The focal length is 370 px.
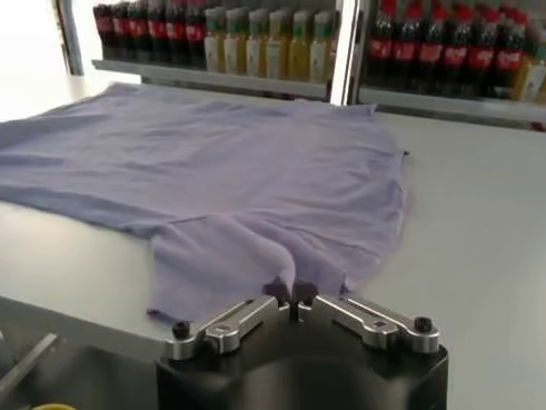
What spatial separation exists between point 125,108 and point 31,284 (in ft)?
1.43

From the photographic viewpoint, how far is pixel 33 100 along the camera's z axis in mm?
671

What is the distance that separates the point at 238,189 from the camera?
418 mm

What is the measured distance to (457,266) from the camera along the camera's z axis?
1.059 ft

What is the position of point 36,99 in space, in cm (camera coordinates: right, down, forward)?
(-43.1, -19.1, 67.8)

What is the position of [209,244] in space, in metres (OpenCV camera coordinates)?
(-0.054, 0.034, 0.316)

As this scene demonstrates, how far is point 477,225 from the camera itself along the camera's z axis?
14.98 inches

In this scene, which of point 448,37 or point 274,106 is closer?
point 274,106

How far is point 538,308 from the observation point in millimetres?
284

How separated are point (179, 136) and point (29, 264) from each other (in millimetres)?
291

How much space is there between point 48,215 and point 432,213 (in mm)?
395

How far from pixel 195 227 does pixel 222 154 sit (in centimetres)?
18.6

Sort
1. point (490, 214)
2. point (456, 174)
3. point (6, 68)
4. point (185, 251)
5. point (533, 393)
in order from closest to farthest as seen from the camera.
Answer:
point (533, 393)
point (185, 251)
point (490, 214)
point (456, 174)
point (6, 68)

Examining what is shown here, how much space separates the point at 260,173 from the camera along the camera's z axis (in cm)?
45.6

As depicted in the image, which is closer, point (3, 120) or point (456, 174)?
point (456, 174)

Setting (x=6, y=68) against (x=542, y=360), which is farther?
(x=6, y=68)

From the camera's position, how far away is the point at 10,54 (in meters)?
2.28

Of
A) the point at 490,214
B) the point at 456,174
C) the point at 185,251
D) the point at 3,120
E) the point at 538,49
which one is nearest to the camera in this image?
the point at 185,251

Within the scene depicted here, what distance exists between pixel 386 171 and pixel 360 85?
0.76 metres

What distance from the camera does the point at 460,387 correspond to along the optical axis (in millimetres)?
224

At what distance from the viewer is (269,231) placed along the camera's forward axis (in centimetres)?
32.9

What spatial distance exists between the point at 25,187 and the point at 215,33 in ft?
3.28

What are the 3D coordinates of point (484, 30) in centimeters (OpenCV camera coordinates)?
(58.6, -48.2, 100.8)
